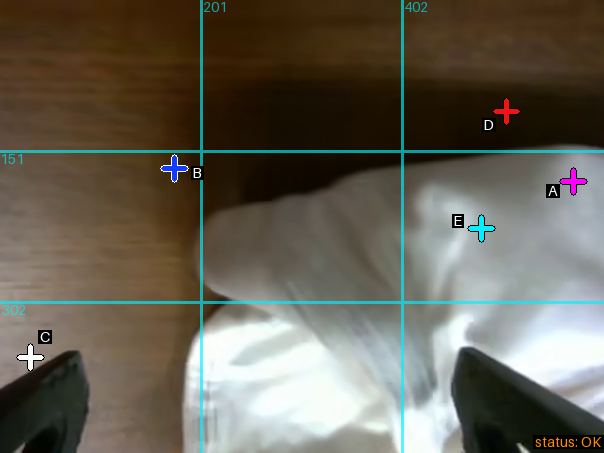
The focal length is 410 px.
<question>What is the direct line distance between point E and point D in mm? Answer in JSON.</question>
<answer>{"estimate_mm": 33}</answer>
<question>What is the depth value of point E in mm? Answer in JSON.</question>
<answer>{"estimate_mm": 110}</answer>
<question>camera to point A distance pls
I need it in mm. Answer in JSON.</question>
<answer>{"estimate_mm": 112}</answer>
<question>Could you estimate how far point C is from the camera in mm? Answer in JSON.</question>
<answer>{"estimate_mm": 125}</answer>
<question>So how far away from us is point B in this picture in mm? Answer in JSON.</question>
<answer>{"estimate_mm": 105}</answer>
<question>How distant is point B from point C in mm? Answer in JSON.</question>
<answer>{"estimate_mm": 82}</answer>
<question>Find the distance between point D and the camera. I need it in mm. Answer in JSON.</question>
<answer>{"estimate_mm": 114}</answer>
